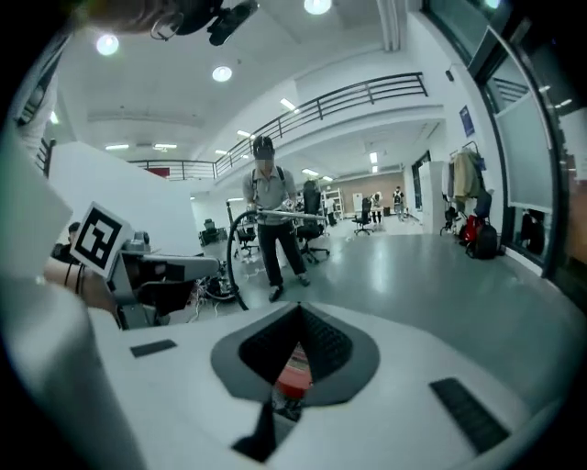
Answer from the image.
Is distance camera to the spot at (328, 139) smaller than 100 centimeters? No
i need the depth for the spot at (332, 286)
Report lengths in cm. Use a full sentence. Judging by eye, the spot at (332, 286) is 140 centimeters from the camera.
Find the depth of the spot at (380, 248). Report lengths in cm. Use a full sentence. The camera is separated from the spot at (380, 248) by 221 centimeters.
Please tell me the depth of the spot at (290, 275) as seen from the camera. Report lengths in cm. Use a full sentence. The distance between the lens and the spot at (290, 275) is 181 centimeters.
